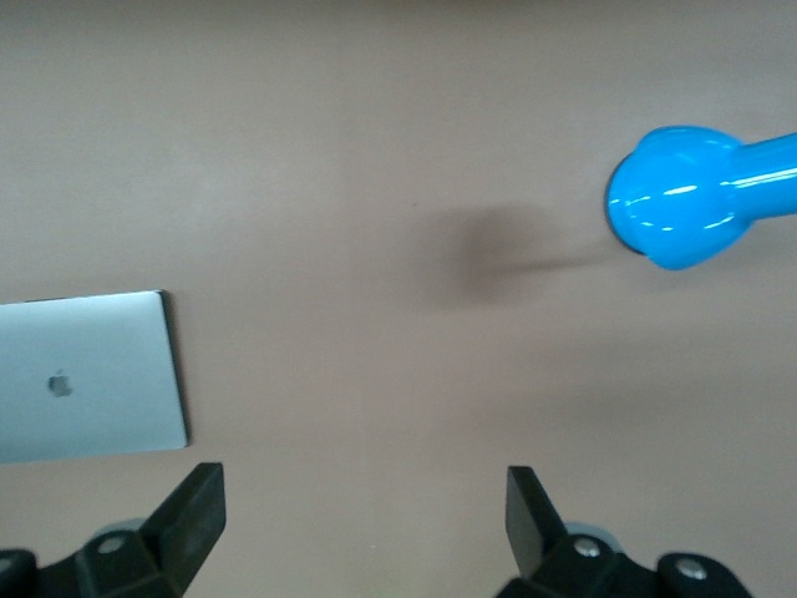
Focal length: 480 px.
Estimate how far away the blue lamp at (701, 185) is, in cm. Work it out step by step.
Physical span ≈ 10.4 cm
Opposite edges: (701, 127), (701, 262)
Apparent span = 262 - 127 = 135 px
Depth = focal length * physical span / apparent span = 480 * 10.4 / 135 = 37.0 cm
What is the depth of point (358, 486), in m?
0.650
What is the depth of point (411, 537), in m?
0.659
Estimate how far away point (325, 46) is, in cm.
58.2
